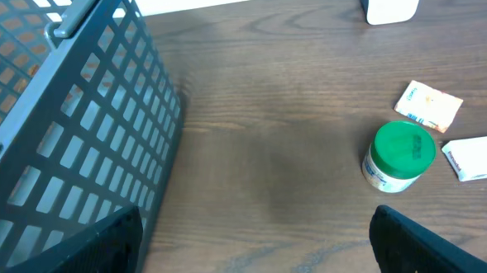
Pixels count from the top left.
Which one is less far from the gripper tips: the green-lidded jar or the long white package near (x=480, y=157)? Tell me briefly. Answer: It's the green-lidded jar that's closer.
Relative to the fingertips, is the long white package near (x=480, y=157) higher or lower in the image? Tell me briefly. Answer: The long white package near (x=480, y=157) is higher in the image.
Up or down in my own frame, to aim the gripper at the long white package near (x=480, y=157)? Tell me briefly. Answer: It's down in the gripper's frame.
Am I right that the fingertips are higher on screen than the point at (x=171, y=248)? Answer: Yes.
